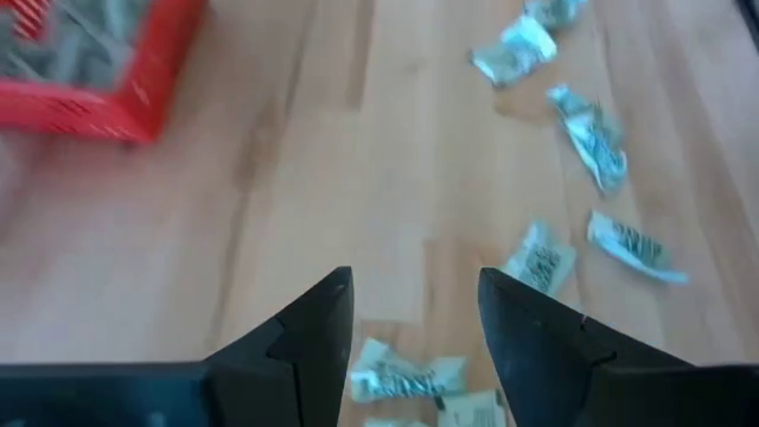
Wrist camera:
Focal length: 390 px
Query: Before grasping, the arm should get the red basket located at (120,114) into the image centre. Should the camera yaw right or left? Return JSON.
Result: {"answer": "left"}
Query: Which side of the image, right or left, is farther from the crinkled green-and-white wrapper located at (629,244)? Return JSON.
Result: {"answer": "left"}
